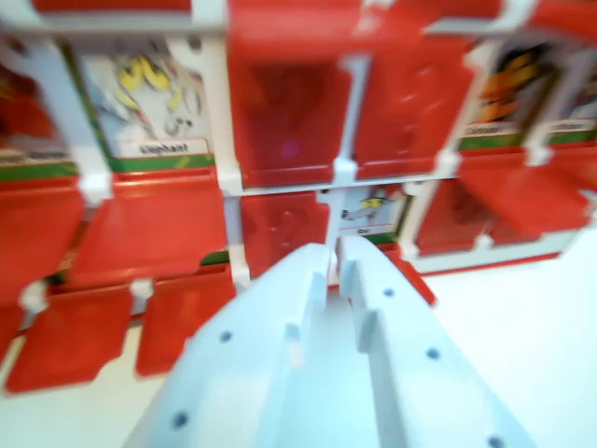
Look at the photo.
how far the spot at <522, 57> from the white table near <522, 336>
I need it in m. Number only.
0.12

In this picture, how far from the camera is the spot at <522, 57>? I need it in m. Number only.
0.08

Find how much deeper the white table near <522, 336> is than the spot at <29, 113> in this image. I need it in m. Number only.
0.08

